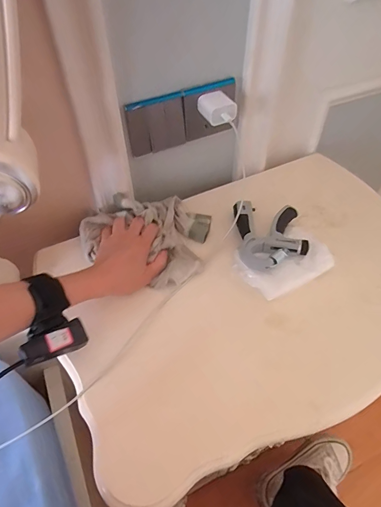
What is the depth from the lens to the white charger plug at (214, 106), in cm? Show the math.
Edge pixels: (197, 108), (237, 108)
Physical size parallel to the image plane ≈ 5.9 cm
Size in pixels = 237 - 197 = 40 px
Focal length ≈ 350 px
Distance = focal length * physical size / size in pixels = 350 * 5.9 / 40 = 51.6 cm
